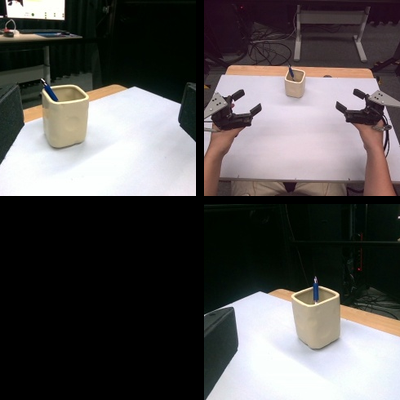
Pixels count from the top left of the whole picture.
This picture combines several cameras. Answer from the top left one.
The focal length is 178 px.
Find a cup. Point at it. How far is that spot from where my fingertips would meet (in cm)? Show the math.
Where the fingertips would meet: pixel (104, 101), depth ≈ 11.2 cm
Cup: pixel (65, 115), depth ≈ 32.7 cm
Forward = object depth - fingertip depth = 32.7 - 11.2 = 21.5 cm
Right of the fingertips ≈ -5.1 cm
Down from the fingertips ≈ 3.0 cm
Straight-line distance = √(forward² + right² + down²) = √(21.5² + (-5.1)² + 3.0²) = 22.3 cm
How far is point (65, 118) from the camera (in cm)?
33.0
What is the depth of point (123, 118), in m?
0.488
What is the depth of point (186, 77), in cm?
115.4
